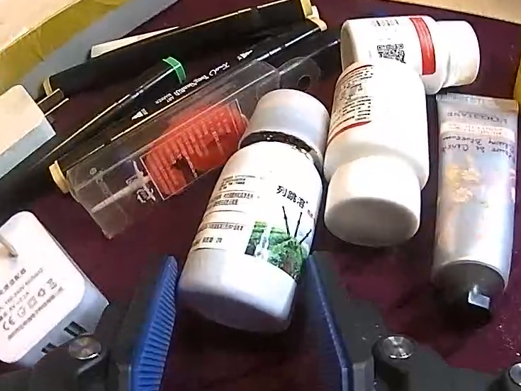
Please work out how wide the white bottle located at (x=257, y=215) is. It measures about 3.1 centimeters.
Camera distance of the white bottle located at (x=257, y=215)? I'd say 11.8 centimeters.
